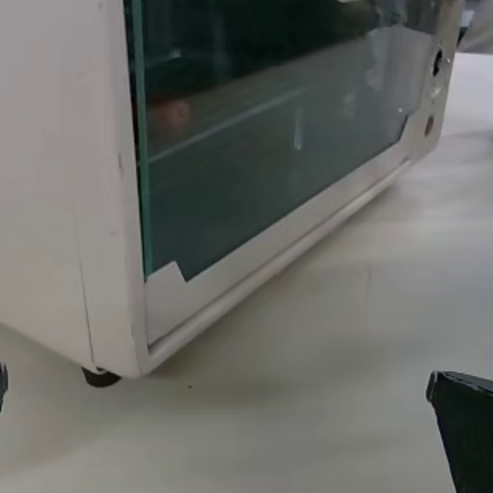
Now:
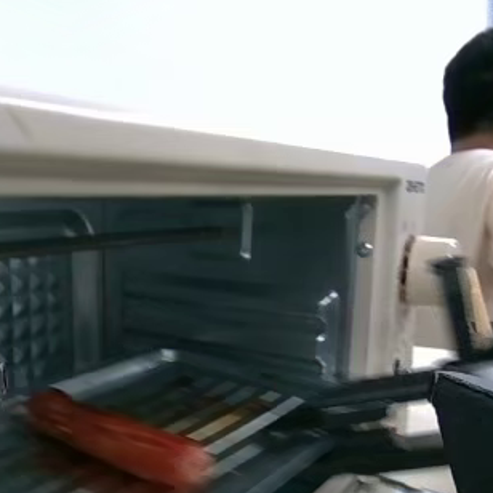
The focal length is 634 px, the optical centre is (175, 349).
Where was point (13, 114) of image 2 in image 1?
out of view
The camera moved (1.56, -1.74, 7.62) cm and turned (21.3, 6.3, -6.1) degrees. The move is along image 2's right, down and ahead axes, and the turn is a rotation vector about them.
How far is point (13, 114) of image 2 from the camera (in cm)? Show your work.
Same point in image 1: out of view, so can't triangulate
Depth by eye ≈ 12.8 cm
